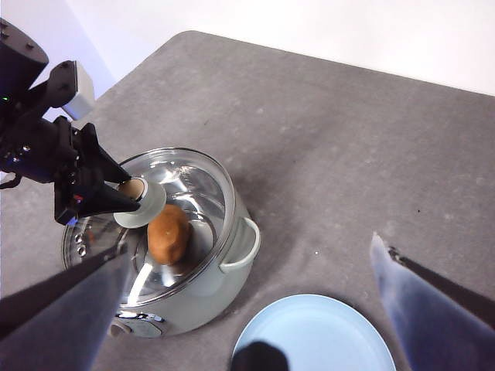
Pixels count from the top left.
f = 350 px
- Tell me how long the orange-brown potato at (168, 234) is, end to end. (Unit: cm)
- It's about 8.8 centimeters long.
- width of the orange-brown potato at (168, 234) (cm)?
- 5.9 centimeters or so.
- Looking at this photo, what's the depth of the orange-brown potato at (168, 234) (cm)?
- It's about 47.9 centimeters away.
